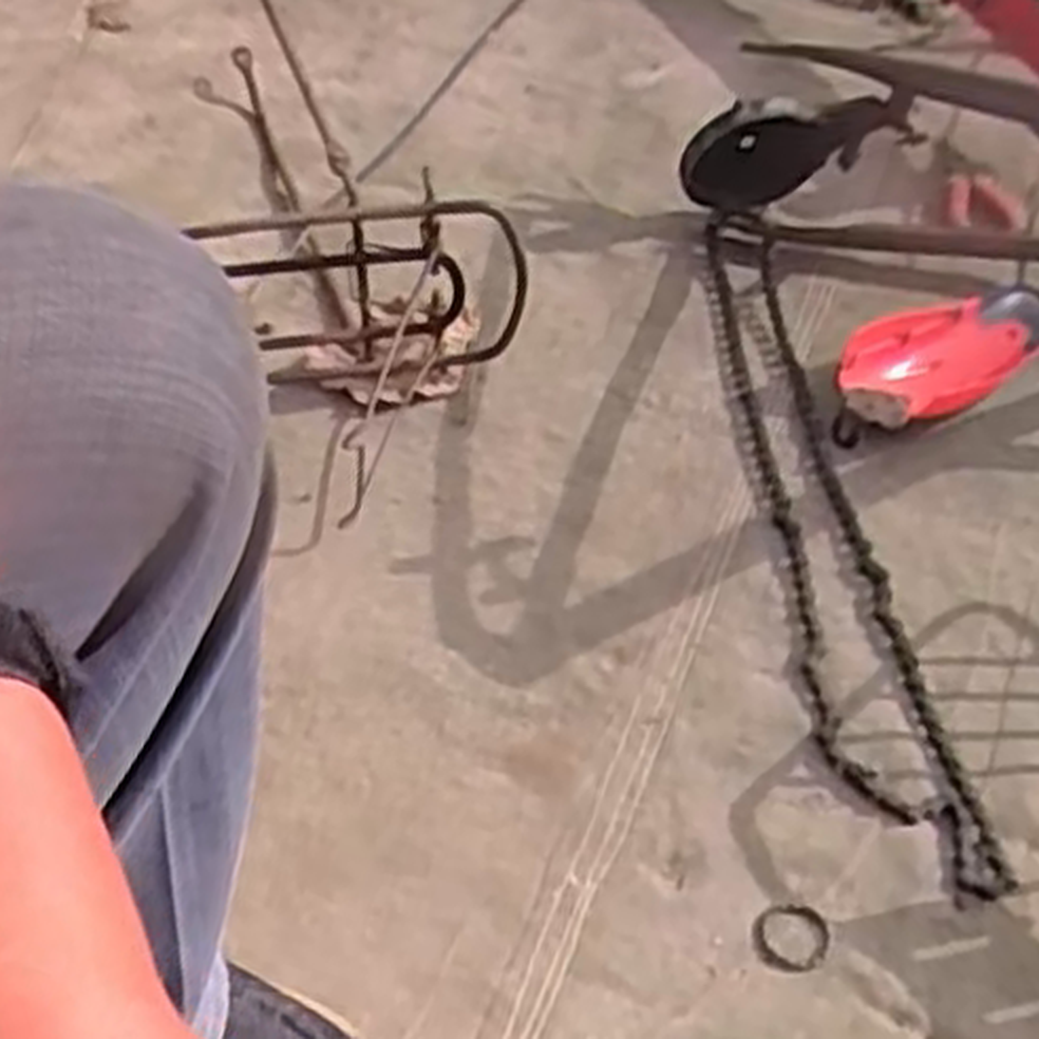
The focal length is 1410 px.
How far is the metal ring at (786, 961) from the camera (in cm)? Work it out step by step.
Opposite edges: (750, 938), (831, 938)
Physical span ≈ 4.2 cm
Apparent span = 831 - 750 = 81 px
Distance = focal length × physical span / apparent span = 1410 × 4.2 / 81 = 73.1 cm
